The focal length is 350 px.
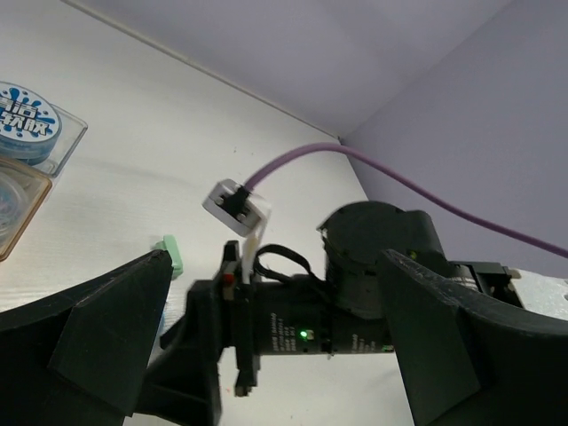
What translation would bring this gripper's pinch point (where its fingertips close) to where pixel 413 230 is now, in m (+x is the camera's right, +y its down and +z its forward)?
(0.080, -0.009, 0.054)

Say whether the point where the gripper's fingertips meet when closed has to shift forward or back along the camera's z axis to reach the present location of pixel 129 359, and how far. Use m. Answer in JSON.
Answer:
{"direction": "back", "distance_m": 0.038}

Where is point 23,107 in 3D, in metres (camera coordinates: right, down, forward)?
(-0.211, -0.088, 0.275)

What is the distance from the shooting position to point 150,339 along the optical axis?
12.9 cm

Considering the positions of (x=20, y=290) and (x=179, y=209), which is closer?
(x=20, y=290)

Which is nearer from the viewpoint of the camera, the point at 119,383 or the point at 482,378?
the point at 482,378

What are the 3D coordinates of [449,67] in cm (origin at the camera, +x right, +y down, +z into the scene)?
(41.8, -38.7, 88.2)

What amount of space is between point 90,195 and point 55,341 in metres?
0.325

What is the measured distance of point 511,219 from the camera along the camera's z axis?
2.477 feet

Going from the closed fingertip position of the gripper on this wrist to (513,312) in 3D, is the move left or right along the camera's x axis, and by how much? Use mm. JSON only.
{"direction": "right", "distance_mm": 58}

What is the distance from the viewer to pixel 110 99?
450 millimetres

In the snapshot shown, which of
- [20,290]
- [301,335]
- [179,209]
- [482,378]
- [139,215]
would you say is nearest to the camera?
[482,378]

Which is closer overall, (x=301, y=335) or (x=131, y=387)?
(x=131, y=387)

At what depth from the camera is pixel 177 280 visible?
38.1 centimetres

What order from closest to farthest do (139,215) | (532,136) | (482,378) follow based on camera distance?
(482,378) < (139,215) < (532,136)

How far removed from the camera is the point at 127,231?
36.9 cm

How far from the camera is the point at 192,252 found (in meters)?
0.415

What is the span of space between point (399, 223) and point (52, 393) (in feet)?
0.595

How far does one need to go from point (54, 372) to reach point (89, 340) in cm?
1.3

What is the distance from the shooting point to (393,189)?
0.947 meters

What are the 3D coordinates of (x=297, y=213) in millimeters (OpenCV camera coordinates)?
(20, -8, 630)

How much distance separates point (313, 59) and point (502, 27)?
45.7 centimetres

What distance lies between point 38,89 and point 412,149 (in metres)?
0.820

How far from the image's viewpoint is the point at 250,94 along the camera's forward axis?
79.8 centimetres

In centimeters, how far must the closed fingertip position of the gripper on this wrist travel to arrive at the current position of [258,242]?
10.2

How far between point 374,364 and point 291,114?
0.629 metres

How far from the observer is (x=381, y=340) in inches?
9.37
